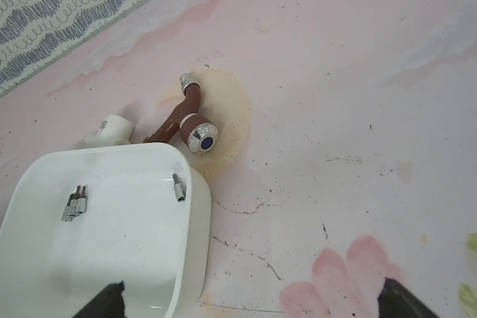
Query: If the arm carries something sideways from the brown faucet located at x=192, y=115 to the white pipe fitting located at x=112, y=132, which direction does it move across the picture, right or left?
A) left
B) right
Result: A)
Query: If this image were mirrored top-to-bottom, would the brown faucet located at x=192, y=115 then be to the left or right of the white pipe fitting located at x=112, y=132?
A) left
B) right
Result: B)
